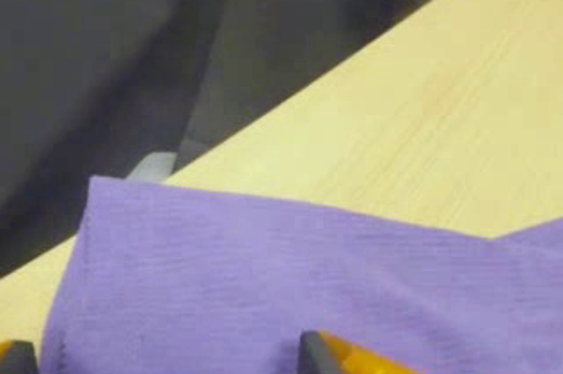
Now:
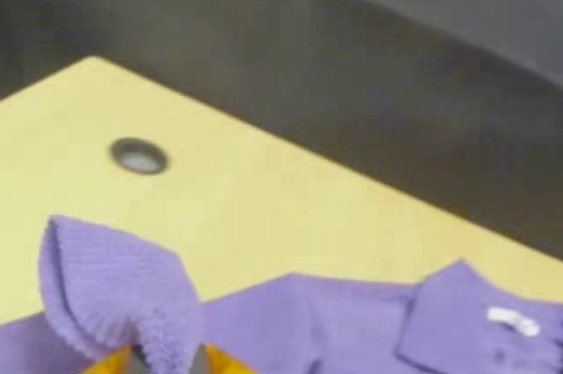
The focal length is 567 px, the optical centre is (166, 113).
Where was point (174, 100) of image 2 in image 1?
out of view
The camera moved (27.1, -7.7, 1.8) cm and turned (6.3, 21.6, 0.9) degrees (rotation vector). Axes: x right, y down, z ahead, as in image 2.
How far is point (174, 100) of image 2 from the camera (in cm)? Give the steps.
In image 1: out of view, so can't triangulate
Estimated depth ≈ 68.6 cm
